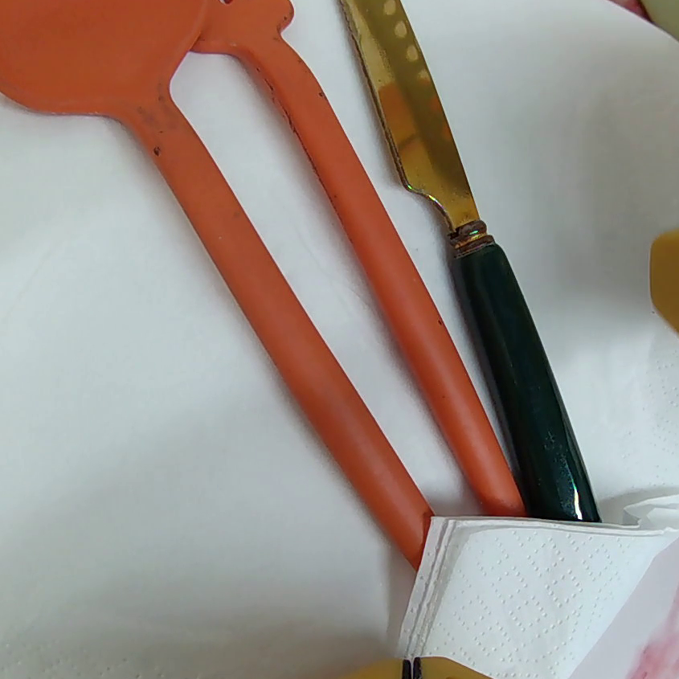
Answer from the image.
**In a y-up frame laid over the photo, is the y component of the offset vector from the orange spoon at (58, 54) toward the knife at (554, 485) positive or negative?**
negative

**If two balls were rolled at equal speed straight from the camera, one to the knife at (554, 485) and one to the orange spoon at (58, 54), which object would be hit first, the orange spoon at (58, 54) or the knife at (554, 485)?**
the orange spoon

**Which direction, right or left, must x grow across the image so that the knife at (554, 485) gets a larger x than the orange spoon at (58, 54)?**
right

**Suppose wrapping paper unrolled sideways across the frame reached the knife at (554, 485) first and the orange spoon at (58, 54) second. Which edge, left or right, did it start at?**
right

